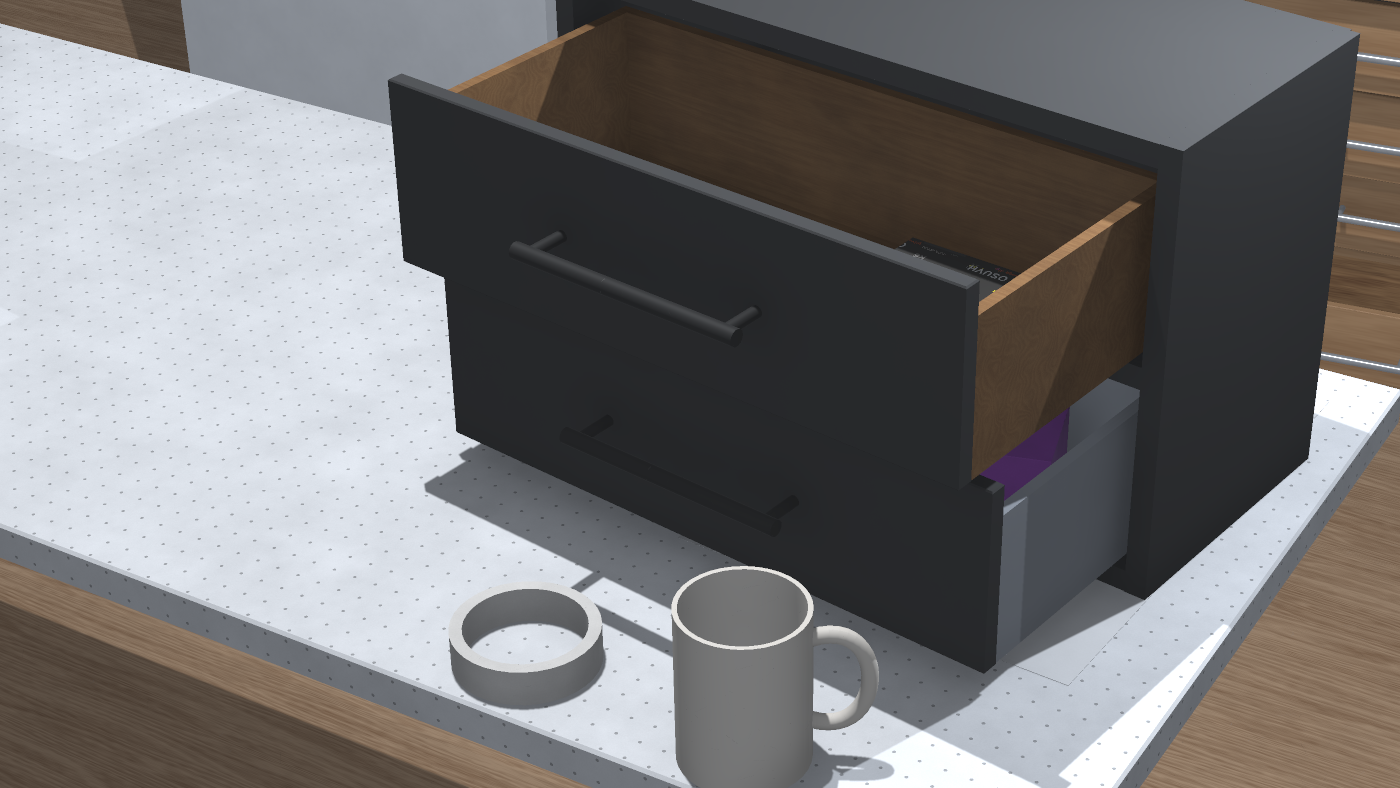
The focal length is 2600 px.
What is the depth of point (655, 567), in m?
1.645
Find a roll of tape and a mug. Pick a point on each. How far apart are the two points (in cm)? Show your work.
Roll of tape: at (526, 676), depth ≈ 151.6 cm
Mug: at (753, 689), depth ≈ 141.3 cm
Offset across the image ≈ 13.0 cm
Depth offset = 151.6 - 141.3 = 10.3 cm
Total distance = sqrt(offset across the image^2 + depth offset^2) = sqrt(13.0^2 + 10.3^2) = 16.6 cm
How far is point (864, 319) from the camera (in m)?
1.411
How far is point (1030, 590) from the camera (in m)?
1.533
